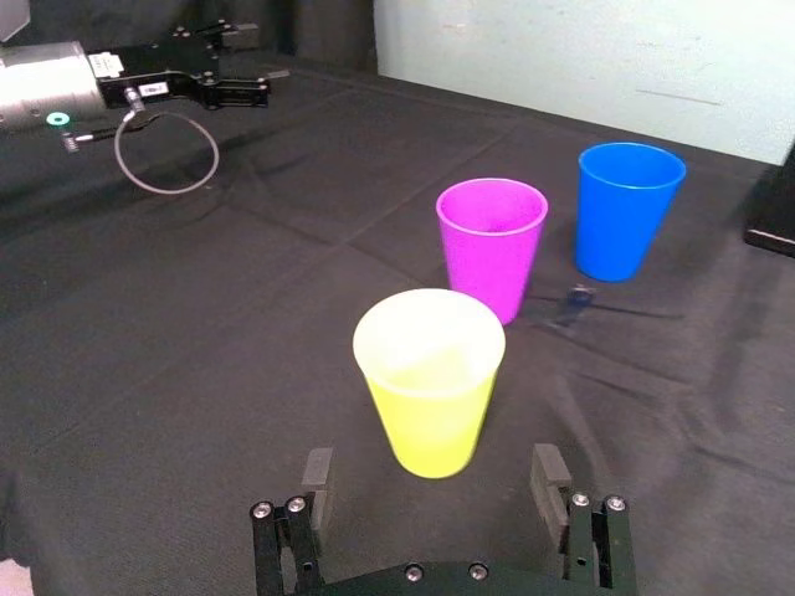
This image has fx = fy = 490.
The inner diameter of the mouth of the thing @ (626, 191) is 60 mm.
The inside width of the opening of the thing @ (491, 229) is 60 mm.
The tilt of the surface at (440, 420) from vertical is 7°.
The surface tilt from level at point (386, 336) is 72°.
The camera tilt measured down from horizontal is 42°.
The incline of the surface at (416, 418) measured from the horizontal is 83°.
